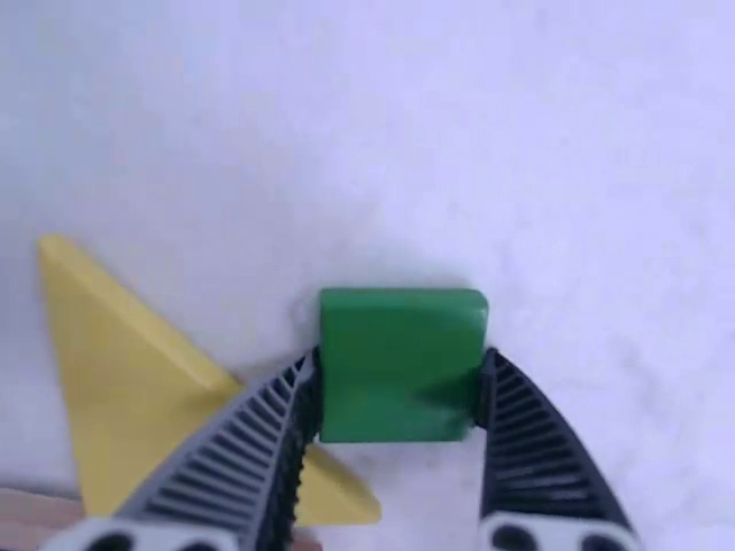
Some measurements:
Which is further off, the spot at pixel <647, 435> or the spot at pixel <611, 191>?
The spot at pixel <647, 435>, it's more distant.
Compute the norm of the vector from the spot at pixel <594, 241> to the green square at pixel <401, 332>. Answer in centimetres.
Straight line: 4.9 centimetres.
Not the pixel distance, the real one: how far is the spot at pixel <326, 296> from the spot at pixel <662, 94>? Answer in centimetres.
approx 8.2 centimetres
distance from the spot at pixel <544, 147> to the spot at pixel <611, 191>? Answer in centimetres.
My estimate is 1.9 centimetres.
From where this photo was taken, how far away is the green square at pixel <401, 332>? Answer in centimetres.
Somewhere near 11.3 centimetres.
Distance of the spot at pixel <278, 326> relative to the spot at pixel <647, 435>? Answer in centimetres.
They're about 10.3 centimetres apart.
